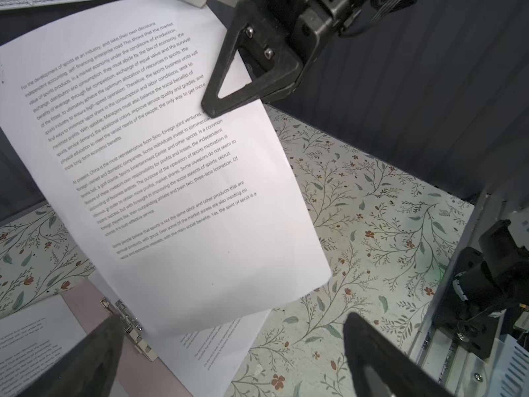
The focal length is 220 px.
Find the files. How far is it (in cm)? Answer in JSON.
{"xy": [155, 172], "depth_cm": 18.6}
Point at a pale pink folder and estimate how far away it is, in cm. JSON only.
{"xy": [151, 374], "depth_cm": 32.6}
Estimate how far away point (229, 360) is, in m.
0.34
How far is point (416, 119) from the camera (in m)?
0.59
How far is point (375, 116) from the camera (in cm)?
66.4
